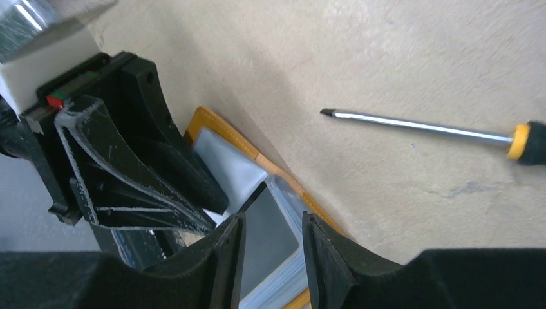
fingertip distance (the screwdriver): 118 mm
